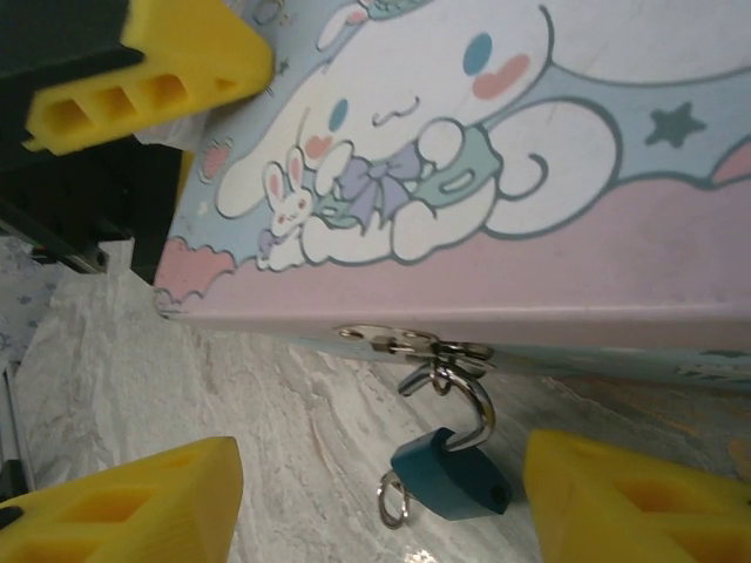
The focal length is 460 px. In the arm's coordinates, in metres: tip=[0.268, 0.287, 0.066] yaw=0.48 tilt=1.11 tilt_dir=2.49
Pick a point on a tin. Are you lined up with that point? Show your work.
Tin: pixel (563, 269)
Where the gripper would land, going straight down: (450, 466)
Error right in the picture ≈ 0.050 m
Error up in the picture ≈ 0.014 m
Picture right, in the arm's axes = (cos(yaw), sin(yaw)) = (cos(0.48), sin(0.48)) = (0.887, 0.462)
Picture up, in the arm's axes = (-sin(yaw), cos(yaw)) = (-0.462, 0.887)
Move = error right × picture right + error up × picture up = 0.050 × (0.887, 0.462) + 0.014 × (-0.462, 0.887) = (0.038, 0.036) m
Goal = tip + move = (0.268, 0.287) + (0.038, 0.036) = (0.306, 0.323) m
Length of the move = √(0.038² + 0.036²) = 0.052 m
Lined up (within 0.02 m)? 0.052 ≥ 0.02, so no
